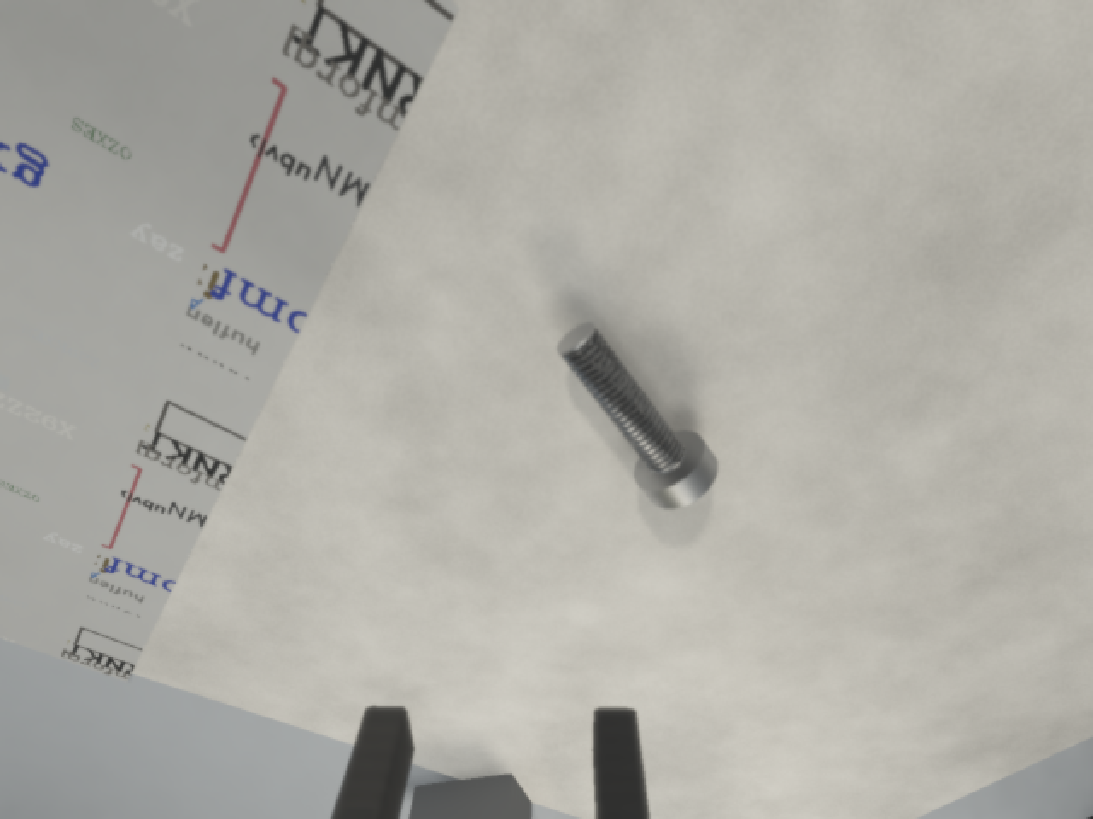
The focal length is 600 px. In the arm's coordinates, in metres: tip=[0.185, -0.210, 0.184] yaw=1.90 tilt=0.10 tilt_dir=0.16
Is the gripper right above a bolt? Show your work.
Bolt: at (641, 424)
Spot straight below the gripper: (532, 412)
Offset right in the picture ≈ 0.030 m
Offset up in the picture ≈ 0.008 m, after correcting for the viewing angle (in raw pixels, the point is below the landing spot)
Picture right, in the arm's axes = (cos(yaw), sin(yaw)) = (cos(1.90), sin(1.90)) = (-0.323, 0.946)
Picture up, in the arm's axes = (-sin(yaw), cos(yaw)) = (-0.946, -0.323)
Move = offset right * picture right + offset up * picture up = 0.030 * (-0.323, 0.946) + 0.008 * (-0.946, -0.323) = (-0.017, 0.026) m
New position = tip + move = (0.185, -0.210) + (-0.017, 0.026) = (0.168, -0.184) m
Distance to move = sqrt((-0.017)^2 + 0.026^2) = 0.031 m
Lined up (within 0.02 m)? 0.031 >= 0.02, so no
